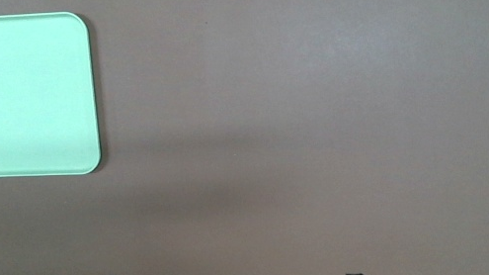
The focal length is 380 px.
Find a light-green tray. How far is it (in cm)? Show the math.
Location: (17, 100)
Edges: (15, 15), (20, 175)
Size in the image = sqrt((20 - 15)^2 + (175 - 15)^2) = 160 px
Physical size: about 27.0 cm
Distance = focal length * physical size / size in the image = 380 * 27.0 / 160 = 64.1 cm
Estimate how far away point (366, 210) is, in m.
0.637
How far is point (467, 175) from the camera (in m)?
0.617
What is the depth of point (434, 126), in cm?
60.9
